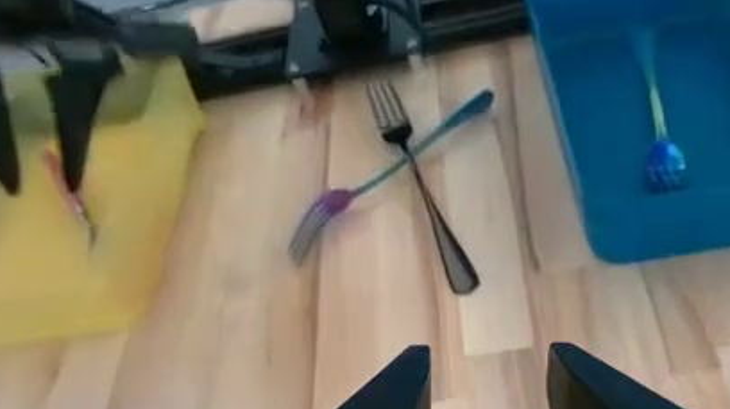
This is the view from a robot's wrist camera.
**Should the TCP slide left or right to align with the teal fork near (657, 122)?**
right

